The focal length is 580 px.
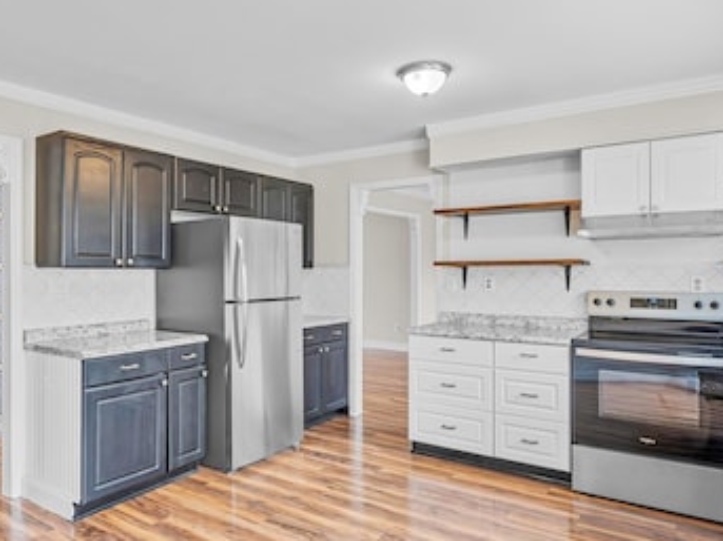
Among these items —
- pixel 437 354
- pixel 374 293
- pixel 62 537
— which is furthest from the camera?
pixel 374 293

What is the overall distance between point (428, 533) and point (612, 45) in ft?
8.58

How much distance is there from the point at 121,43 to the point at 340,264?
2957 millimetres

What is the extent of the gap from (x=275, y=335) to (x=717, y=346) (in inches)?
107

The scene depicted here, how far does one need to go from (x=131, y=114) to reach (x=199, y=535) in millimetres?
2833

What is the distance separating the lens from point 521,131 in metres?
4.12

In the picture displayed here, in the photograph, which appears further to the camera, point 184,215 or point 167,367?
point 184,215

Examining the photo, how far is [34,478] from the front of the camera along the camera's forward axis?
3313mm

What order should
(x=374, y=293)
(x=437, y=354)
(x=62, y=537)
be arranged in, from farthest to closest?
(x=374, y=293) → (x=437, y=354) → (x=62, y=537)

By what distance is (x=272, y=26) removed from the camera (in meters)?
2.69

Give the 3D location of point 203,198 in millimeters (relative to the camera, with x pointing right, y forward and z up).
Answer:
(-1204, 4338, 542)

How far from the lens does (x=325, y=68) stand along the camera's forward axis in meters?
3.24

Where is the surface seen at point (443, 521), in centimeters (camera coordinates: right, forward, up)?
(42, 312, -132)

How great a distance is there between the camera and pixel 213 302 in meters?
3.86

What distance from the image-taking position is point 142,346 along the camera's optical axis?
3438 millimetres

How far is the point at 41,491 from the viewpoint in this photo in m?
3.26

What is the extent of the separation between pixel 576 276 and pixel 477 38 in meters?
2.01

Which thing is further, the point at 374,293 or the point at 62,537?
the point at 374,293

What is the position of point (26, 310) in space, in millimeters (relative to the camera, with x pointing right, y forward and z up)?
(-2049, 3438, -243)

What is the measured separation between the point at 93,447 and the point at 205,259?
4.49 ft

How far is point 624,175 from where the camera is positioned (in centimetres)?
376

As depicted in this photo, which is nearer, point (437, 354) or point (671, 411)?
point (671, 411)

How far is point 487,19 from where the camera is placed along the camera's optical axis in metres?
2.68
